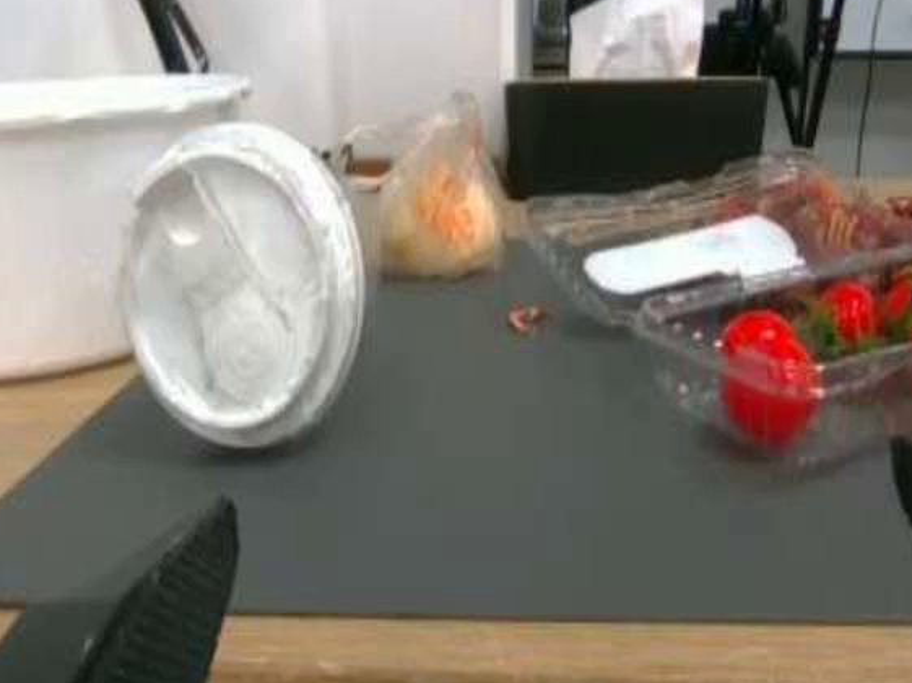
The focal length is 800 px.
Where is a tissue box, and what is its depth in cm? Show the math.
Position in the image: (584, 135)
Edges: (508, 139), (761, 135)
Size in the image = √((761 - 508)² + (139 - 135)²) = 253 px
Physical size ≈ 22.4 cm
Depth = focal length · physical size / size in the image = 800 · 22.4 / 253 = 70.8 cm
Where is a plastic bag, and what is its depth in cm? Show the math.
Position in the image: (421, 171)
Edges: (377, 212), (494, 174)
Size in the image = √((494 - 377)² + (212 - 174)²) = 123 px
Physical size ≈ 7.6 cm
Depth = focal length · physical size / size in the image = 800 · 7.6 / 123 = 49.4 cm
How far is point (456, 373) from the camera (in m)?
0.368
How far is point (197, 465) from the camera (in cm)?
29.7
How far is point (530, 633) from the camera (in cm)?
21.2
